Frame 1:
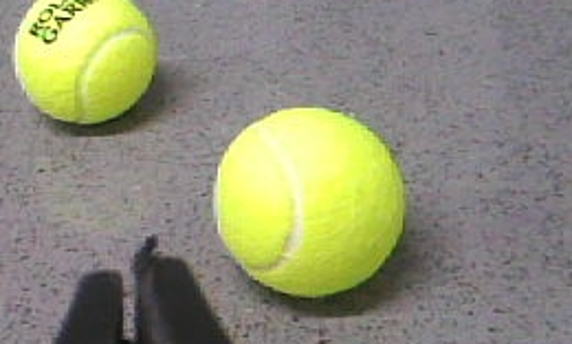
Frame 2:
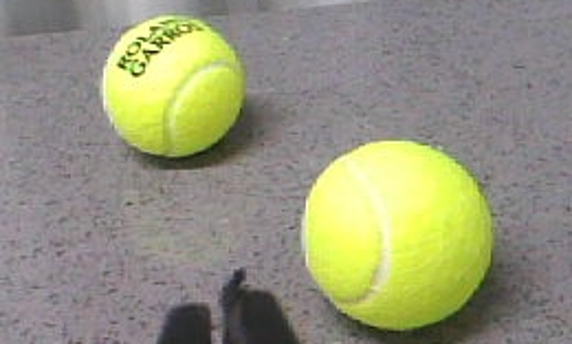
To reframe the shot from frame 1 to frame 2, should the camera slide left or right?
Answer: left
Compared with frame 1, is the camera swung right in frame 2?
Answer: no
